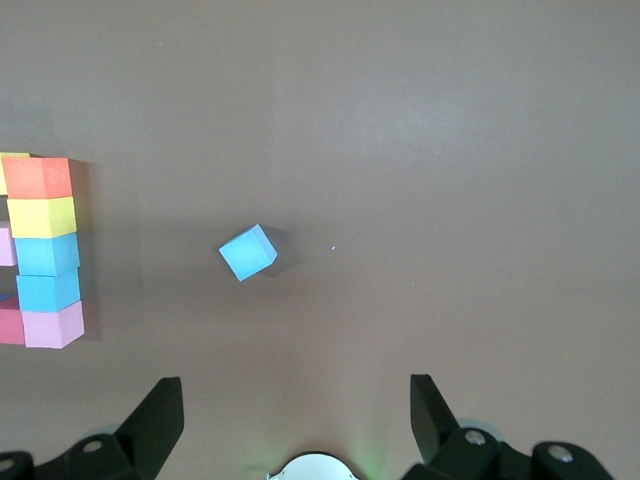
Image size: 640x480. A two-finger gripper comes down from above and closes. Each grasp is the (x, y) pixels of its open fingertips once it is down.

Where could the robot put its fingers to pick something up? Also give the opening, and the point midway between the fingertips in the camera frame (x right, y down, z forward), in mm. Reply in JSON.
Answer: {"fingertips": [[243, 225], [255, 275]], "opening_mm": 83, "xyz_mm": [-115, 15, 616]}

